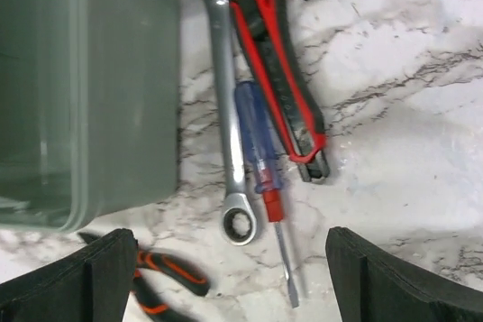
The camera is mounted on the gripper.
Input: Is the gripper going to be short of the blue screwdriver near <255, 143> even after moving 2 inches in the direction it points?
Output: Yep.
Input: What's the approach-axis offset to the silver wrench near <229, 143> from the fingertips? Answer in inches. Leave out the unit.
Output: 4.8
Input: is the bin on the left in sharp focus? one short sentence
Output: No, it's blurry, especially toward the left edge.
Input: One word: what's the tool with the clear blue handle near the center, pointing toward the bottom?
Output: screwdriver
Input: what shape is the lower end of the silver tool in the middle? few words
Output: round closed ring
